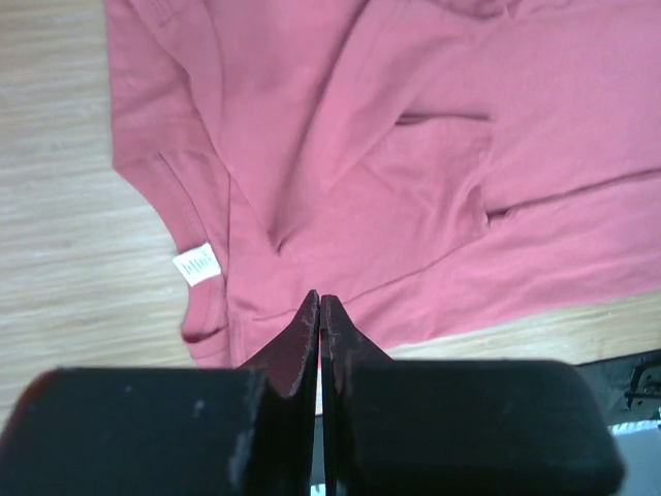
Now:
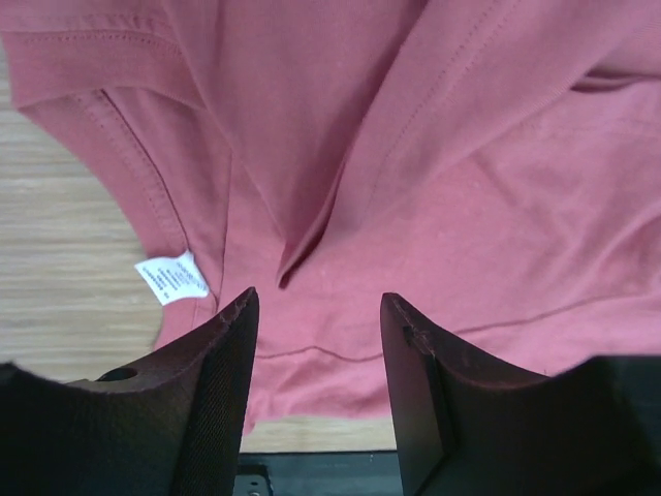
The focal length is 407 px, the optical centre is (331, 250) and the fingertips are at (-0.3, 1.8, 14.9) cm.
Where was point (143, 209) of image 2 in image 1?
[178, 221]
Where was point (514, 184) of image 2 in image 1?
[387, 179]
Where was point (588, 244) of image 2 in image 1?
[441, 209]
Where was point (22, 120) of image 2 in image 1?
[114, 175]
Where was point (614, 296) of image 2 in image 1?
[468, 242]
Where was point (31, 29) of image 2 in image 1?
[129, 126]
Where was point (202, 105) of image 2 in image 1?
[215, 155]
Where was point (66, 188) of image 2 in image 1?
[130, 215]
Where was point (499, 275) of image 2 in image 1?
[398, 238]
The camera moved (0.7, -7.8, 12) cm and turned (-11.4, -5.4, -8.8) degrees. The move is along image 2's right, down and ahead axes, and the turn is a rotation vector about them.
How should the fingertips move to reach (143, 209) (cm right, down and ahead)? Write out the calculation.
Same point in image 1: (178, 221)
Lens distortion: small
With the camera's turn undone = (178, 221) rotated by (11.4, 5.4, 8.8) degrees = (228, 119)
Shift in y = 119 − 209 = -90 px
Pixels from centre = 119 − 250 = -131 px
Depth = (focal length × move down − pixels from centre × move ahead) ÷ shift = (407 × (-7.8) − (-131) × 12) ÷ (-90) = (-3174.6 − (-1572)) ÷ (-90) = -1602.6 ÷ (-90) = 17.8 cm
Right of the camera = (x − centre x) × depth ÷ focal length = (143 − 331) × 17.8 ÷ 407 = -8.2 cm
Down from the camera = (y − centre y) × depth ÷ focal length = (209 − 250) × 17.8 ÷ 407 = -1.8 cm
From the fingertips = (right, down, depth) − fingertips = (-8.2, -1.8, 17.8) − (-0.3, 1.8, 14.9) = (-7.9, -3.6, 2.9) cm
If I closed now, would that point be between the fingertips? no
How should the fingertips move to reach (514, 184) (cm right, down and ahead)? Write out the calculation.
Same point in image 1: (387, 179)
Lens distortion: small
With the camera's turn undone = (387, 179) rotated by (11.4, 5.4, 8.8) degrees = (449, 103)
Shift in y = 103 − 184 = -81 px
Pixels from centre = 103 − 250 = -147 px
Depth = (focal length × move down − pixels from centre × move ahead) ÷ shift = (407 × (-7.8) − (-147) × 12) ÷ (-81) = (-3174.6 − (-1764)) ÷ (-81) = -1410.6 ÷ (-81) = 17.4 cm
Right of the camera = (x − centre x) × depth ÷ focal length = (514 − 331) × 17.4 ÷ 407 = 7.8 cm
Down from the camera = (y − centre y) × depth ÷ focal length = (184 − 250) × 17.4 ÷ 407 = -2.8 cm
From the fingertips = (right, down, depth) − fingertips = (7.8, -2.8, 17.4) − (-0.3, 1.8, 14.9) = (8.1, -4.6, 2.5) cm
If I closed now, would that point be between the fingertips? no
